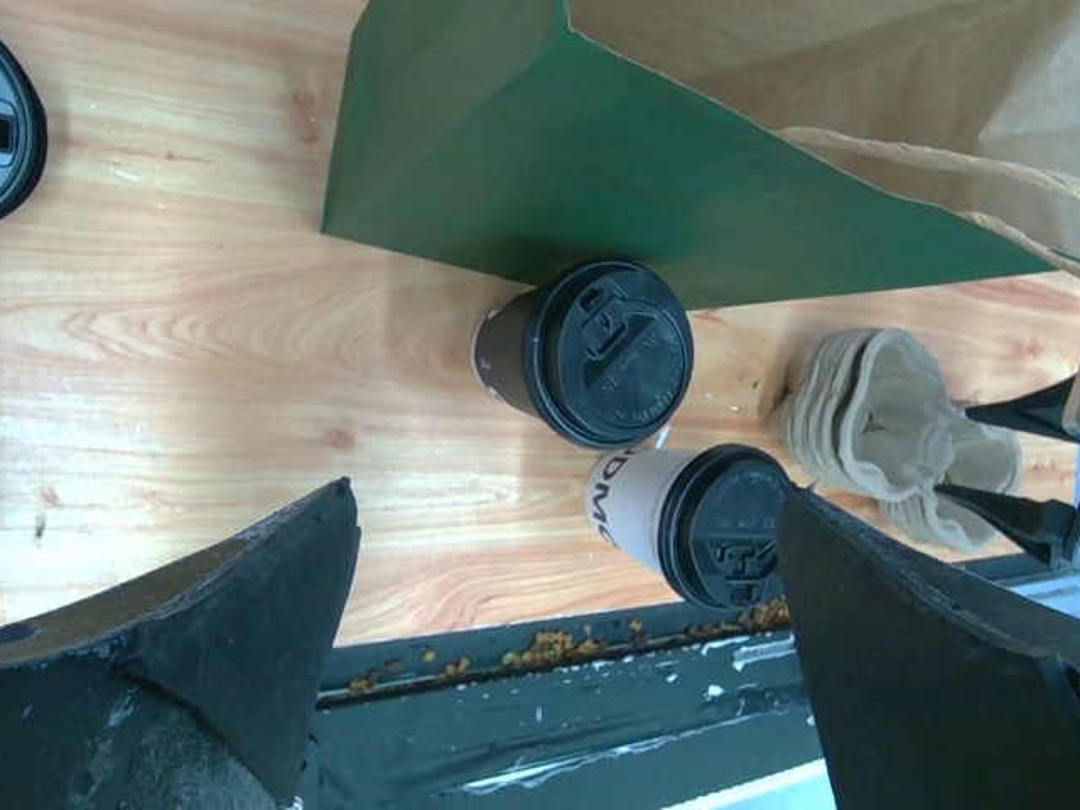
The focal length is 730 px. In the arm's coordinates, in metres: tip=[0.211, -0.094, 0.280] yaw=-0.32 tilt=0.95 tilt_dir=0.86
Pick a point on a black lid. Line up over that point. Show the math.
Black lid: at (731, 488)
Spot straight below the gripper: (322, 423)
Gap right in the picture ≈ 0.181 m
Gap up in the picture ≈ -0.029 m
Picture right, in the arm's axes = (cos(yaw), sin(yaw)) = (cos(-0.32), sin(-0.32)) = (0.949, -0.315)
Picture up, in the arm's axes = (-sin(yaw), cos(yaw)) = (0.315, 0.949)
Move = gap right × picture right + gap up × picture up = 0.181 × (0.949, -0.315) + (-0.029) × (0.315, 0.949) = (0.163, -0.085) m
Goal = tip + move = (0.211, -0.094) + (0.163, -0.085) = (0.374, -0.179) m
Length of the move = √(0.163² + (-0.085)²) = 0.184 m
Lined up to begin with (within 0.02 m)? 0.184 ≥ 0.02, so no
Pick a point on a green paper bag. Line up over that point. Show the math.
Green paper bag: at (557, 139)
Spot straight below the gripper: (322, 423)
Gap right in the picture ≈ 0.023 m
Gap up in the picture ≈ 0.090 m
Picture right, in the arm's axes = (cos(yaw), sin(yaw)) = (cos(-0.32), sin(-0.32)) = (0.949, -0.315)
Picture up, in the arm's axes = (-sin(yaw), cos(yaw)) = (0.315, 0.949)
Move = gap right × picture right + gap up × picture up = 0.023 × (0.949, -0.315) + 0.090 × (0.315, 0.949) = (0.050, 0.078) m
Goal = tip + move = (0.211, -0.094) + (0.050, 0.078) = (0.261, -0.016) m
Length of the move = √(0.050² + 0.078²) = 0.093 m
Lined up to begin with (within 0.02 m)? 0.093 ≥ 0.02, so no
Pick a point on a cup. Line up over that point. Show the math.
Cup: at (583, 353)
Spot straight below the gripper: (322, 423)
Gap right in the picture ≈ 0.091 m
Gap up in the picture ≈ 0.037 m
Picture right, in the arm's axes = (cos(yaw), sin(yaw)) = (cos(-0.32), sin(-0.32)) = (0.949, -0.315)
Picture up, in the arm's axes = (-sin(yaw), cos(yaw)) = (0.315, 0.949)
Move = gap right × picture right + gap up × picture up = 0.091 × (0.949, -0.315) + 0.037 × (0.315, 0.949) = (0.098, 0.006) m
Goal = tip + move = (0.211, -0.094) + (0.098, 0.006) = (0.309, -0.088) m
Length of the move = √(0.098² + 0.006²) = 0.098 m
Lined up to begin with (within 0.02 m)? 0.098 ≥ 0.02, so no
